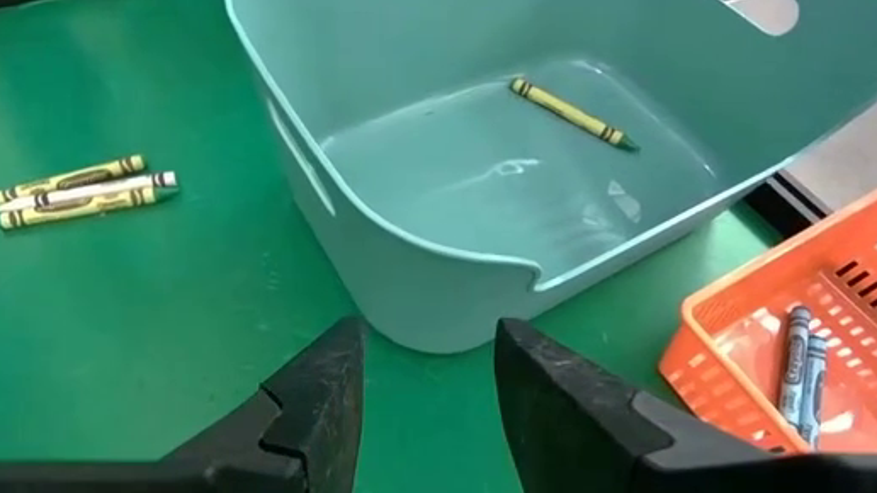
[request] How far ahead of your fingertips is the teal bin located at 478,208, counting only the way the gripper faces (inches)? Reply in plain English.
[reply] Projected onto the approach axis, the distance from the fingertips to the teal bin located at 478,208 comes to 8.2 inches.
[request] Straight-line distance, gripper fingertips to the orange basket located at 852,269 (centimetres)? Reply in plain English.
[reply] Straight-line range from the fingertips to the orange basket located at 852,269: 30.0 centimetres.
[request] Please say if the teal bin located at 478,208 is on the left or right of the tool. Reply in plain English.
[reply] Relative to the end effector, the teal bin located at 478,208 falls on the right.
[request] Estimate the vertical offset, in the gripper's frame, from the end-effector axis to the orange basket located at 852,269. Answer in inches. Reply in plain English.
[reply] The up/down offset of the orange basket located at 852,269 from the tool axis, in the gripper frame, is 2.2 inches down.
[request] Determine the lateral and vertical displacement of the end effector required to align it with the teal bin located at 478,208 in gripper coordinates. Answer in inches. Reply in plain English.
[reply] To line the gripper up with the teal bin located at 478,208 in its own frame, it should move 1.6 inches right and 1.2 inches down.
